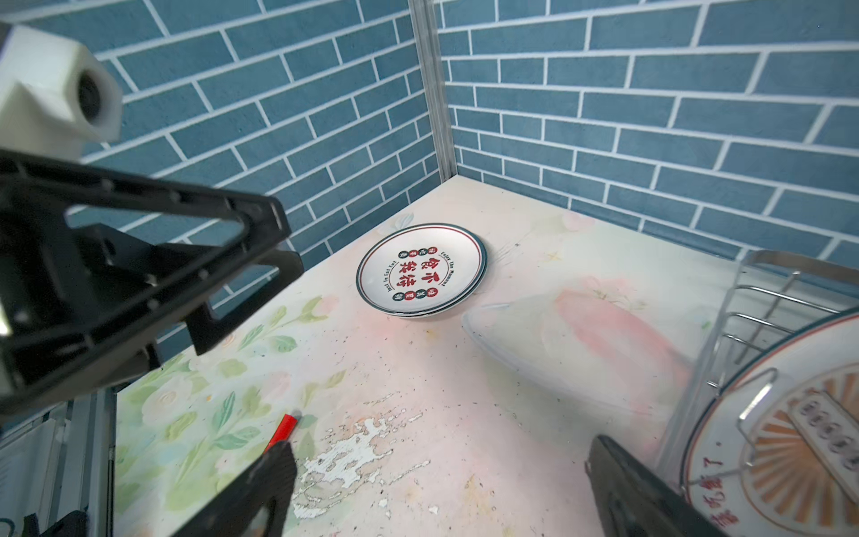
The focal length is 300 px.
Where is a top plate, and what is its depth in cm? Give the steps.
Location: (422, 267)
Edge pixels: (362, 297), (479, 240)
Span in pixels = √((479 - 362)² + (297 - 240)²) = 130 px
True span ≈ 20.2 cm
Depth = focal length × true span / span in pixels = 300 × 20.2 / 130 = 46.6 cm
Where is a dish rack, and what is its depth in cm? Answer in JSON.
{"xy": [776, 312], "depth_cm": 33.8}
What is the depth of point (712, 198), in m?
0.399
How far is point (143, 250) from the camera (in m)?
0.167
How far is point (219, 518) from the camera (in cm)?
6.5
